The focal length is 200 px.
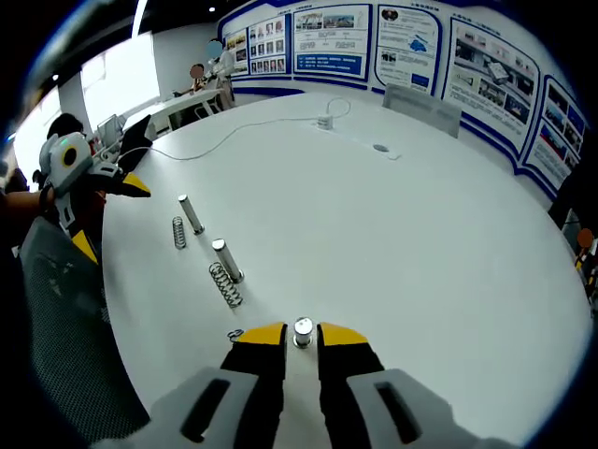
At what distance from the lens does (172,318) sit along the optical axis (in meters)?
0.158

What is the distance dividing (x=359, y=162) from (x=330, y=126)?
185 millimetres

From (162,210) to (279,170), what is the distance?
217mm

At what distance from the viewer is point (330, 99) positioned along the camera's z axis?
82.0cm

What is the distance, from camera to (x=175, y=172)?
350 mm

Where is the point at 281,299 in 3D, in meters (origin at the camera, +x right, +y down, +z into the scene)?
(-0.020, 0.066, 0.181)

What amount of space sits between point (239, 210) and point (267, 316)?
6.01 inches

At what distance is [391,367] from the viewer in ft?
0.436

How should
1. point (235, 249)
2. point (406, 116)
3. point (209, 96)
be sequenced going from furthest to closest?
point (209, 96) → point (406, 116) → point (235, 249)

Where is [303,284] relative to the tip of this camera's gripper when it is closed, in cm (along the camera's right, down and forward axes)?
(-0.4, -0.8, 6.7)

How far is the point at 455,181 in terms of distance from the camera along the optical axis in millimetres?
349

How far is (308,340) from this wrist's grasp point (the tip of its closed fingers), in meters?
0.032

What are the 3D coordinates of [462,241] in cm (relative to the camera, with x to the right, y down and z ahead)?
(24.6, 1.7, 22.9)

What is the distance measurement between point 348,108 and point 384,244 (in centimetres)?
73.0

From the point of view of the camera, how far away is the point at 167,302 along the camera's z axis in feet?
0.553

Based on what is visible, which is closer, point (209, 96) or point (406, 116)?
point (406, 116)

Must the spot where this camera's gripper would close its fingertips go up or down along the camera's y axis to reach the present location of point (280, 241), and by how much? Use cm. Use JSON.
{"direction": "up", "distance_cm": 4.9}

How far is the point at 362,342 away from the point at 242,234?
0.636 feet

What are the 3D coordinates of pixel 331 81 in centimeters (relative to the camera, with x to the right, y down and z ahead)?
(36.3, -189.9, 196.9)

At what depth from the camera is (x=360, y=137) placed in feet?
1.506

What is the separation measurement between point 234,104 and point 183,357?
8.898ft

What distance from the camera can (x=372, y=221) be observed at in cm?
25.3

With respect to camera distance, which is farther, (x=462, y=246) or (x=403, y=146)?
(x=403, y=146)

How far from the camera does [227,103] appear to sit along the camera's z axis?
1.986 metres

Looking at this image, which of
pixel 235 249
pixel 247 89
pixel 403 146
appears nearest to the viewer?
pixel 235 249

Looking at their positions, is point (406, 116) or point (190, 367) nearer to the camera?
point (190, 367)

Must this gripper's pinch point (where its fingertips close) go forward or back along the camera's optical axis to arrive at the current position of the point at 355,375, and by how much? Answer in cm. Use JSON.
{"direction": "back", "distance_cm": 7.2}
